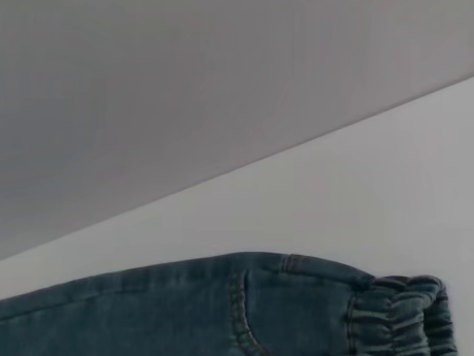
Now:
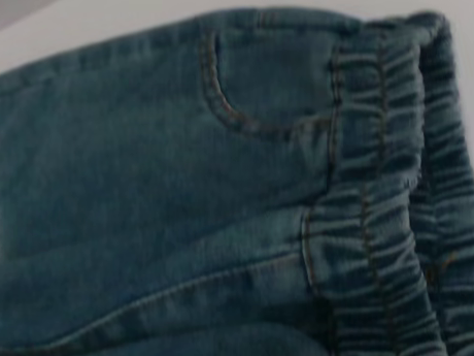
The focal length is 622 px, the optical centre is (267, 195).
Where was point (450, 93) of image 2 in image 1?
[450, 350]
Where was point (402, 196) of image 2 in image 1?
out of view
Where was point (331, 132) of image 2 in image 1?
out of view
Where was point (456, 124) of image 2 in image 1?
out of view
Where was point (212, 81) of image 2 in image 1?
[241, 316]
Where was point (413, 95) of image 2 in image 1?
[421, 355]
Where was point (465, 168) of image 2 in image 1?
out of view
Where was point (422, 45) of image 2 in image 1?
[425, 309]
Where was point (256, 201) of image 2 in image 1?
out of view
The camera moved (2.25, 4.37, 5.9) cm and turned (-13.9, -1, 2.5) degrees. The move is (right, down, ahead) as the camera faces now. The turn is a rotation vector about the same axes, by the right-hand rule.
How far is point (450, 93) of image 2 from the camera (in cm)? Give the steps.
Same point in image 1: (450, 350)
Lens distortion: small
Without the rotation = (450, 350) rotated by (13.9, 1, -2.5) degrees = (460, 188)
Shift in y = 188 − 93 = 95 px
Pixels from centre = 188 − 195 = -7 px
Depth = (focal length × move down − pixels from centre × move ahead) / shift = (622 × 4.37 − (-7) × 5.9) / 95 = (2718.14 − (-41.3)) / 95 = 2759.44 / 95 = 29.0 cm
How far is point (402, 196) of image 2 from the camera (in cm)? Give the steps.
Same point in image 1: out of view, so can't triangulate
Estimated depth ≈ 27.0 cm
